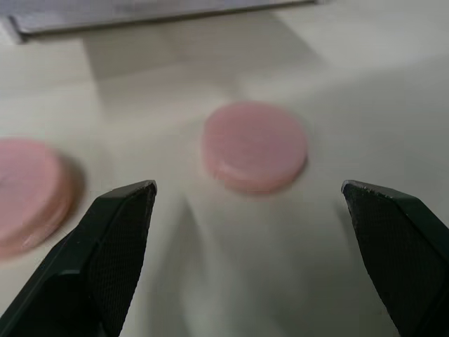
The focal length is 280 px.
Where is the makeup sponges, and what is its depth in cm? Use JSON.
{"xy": [254, 146], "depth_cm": 13.6}
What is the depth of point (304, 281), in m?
0.106
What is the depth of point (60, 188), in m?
0.111
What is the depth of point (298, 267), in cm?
11.0
